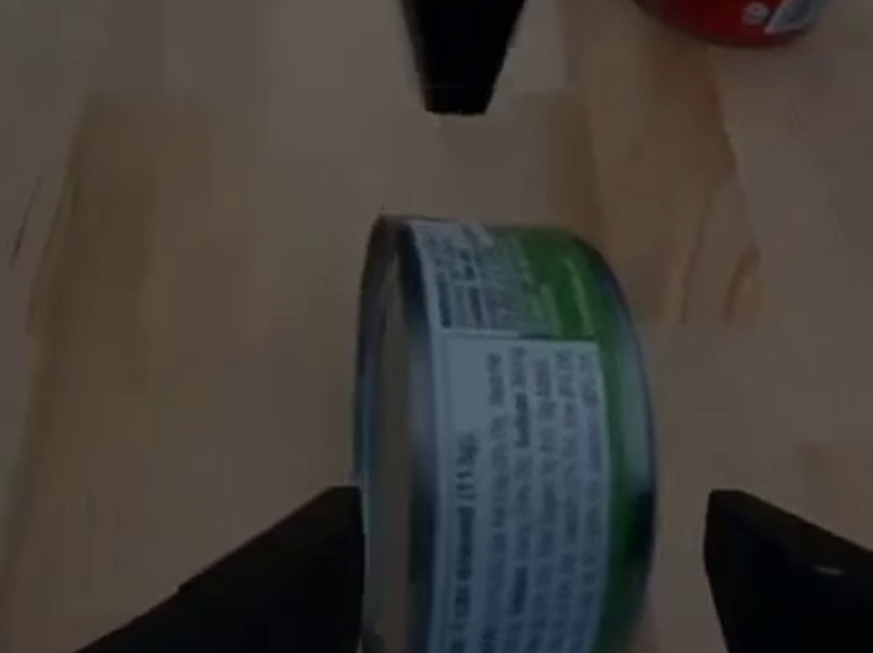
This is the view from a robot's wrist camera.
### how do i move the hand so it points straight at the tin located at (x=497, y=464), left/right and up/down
left: 7 millimeters / up: 11 millimeters

